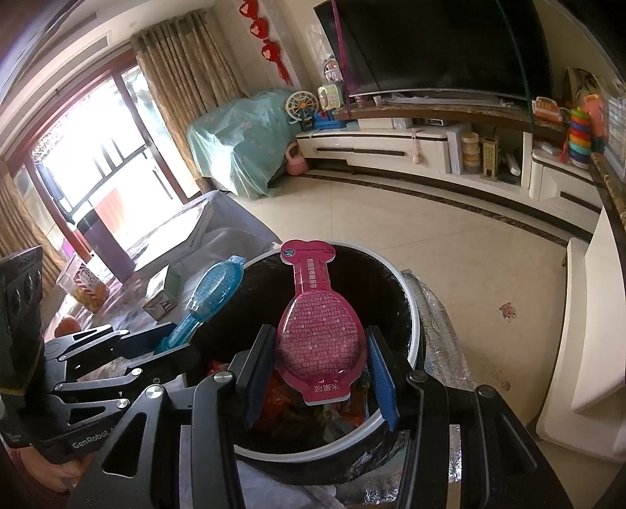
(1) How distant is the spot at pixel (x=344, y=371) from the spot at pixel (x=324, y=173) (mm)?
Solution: 1696mm
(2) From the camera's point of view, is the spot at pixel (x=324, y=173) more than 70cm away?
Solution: yes
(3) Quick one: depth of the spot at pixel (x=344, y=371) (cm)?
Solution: 9.8cm
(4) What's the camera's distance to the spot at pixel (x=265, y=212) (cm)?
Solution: 149.7cm
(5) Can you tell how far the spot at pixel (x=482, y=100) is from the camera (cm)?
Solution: 67.6cm
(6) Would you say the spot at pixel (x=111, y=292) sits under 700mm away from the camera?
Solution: yes
